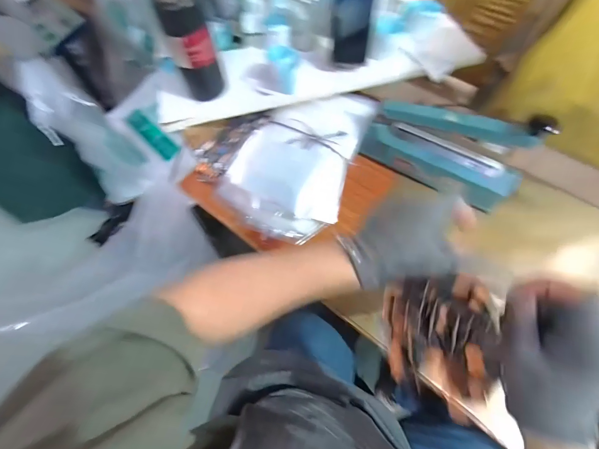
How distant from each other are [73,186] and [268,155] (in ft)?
2.008

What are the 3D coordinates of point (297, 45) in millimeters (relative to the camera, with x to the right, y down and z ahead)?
(-4, -410, 632)

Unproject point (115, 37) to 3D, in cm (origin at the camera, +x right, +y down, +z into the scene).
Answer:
(-72.9, -74.1, 109.4)

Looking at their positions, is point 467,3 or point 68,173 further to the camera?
point 467,3

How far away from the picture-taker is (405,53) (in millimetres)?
570

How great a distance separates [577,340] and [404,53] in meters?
0.573

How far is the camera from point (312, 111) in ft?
2.046

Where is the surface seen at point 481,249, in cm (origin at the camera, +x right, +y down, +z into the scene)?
(48.5, 6.6, 73.7)

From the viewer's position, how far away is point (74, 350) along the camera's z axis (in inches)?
7.80

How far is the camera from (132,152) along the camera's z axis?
888mm

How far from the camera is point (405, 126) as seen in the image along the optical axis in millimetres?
553

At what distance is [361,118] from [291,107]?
6.25 inches

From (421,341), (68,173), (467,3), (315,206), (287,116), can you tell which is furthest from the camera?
(467,3)

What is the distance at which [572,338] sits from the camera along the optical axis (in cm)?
20.1

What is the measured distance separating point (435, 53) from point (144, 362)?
27.64 inches

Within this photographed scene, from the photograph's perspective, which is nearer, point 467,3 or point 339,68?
point 339,68

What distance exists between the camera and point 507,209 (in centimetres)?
68.5

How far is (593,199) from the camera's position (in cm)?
59.2

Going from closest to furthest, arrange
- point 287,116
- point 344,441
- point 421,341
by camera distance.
1. point 421,341
2. point 344,441
3. point 287,116

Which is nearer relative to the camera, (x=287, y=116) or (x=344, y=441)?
(x=344, y=441)

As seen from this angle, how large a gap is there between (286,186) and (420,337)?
0.394 m

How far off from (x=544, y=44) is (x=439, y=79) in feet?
0.601

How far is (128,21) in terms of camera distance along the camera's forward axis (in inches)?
41.37
